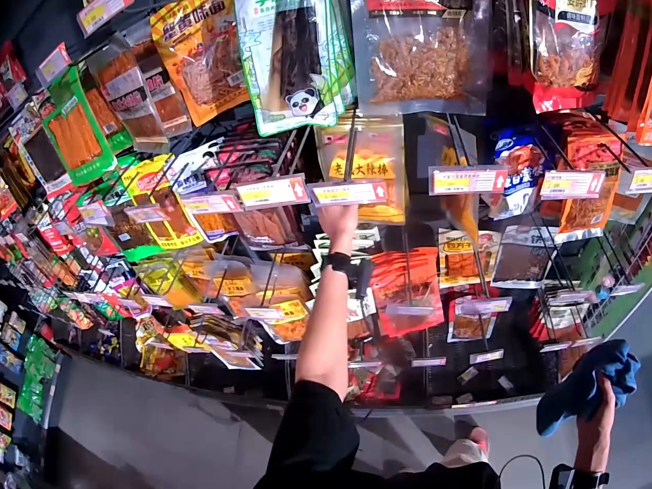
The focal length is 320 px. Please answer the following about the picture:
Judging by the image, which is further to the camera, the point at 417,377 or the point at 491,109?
the point at 417,377

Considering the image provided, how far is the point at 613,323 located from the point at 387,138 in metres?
0.972

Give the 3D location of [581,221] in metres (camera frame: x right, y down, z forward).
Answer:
(0.512, -0.046, 0.495)

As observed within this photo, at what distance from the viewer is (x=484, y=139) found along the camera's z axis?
20.49 inches

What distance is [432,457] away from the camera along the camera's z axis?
120.5cm

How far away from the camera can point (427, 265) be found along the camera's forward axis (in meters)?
0.731

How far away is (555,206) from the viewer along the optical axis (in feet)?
1.793

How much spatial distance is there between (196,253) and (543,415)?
992mm

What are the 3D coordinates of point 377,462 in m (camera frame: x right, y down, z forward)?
(0.210, 1.149, 1.384)

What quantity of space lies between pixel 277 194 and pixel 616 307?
3.502 ft

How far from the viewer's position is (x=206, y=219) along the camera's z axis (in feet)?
2.425

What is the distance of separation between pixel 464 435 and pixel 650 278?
1199mm

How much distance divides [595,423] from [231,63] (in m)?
0.883

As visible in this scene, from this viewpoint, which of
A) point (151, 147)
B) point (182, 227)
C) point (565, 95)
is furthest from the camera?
point (182, 227)

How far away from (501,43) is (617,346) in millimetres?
559

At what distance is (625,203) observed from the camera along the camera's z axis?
0.530 meters

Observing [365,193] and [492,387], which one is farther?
[492,387]

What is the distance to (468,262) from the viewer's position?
83.5cm

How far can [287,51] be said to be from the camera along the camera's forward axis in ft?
1.250

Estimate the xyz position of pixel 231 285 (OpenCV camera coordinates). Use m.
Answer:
(-0.279, 0.119, 0.904)

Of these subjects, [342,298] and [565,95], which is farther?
[342,298]

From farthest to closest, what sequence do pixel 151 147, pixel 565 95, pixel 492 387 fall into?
pixel 492 387 → pixel 151 147 → pixel 565 95

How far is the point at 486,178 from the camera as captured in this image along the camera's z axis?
1.156 feet
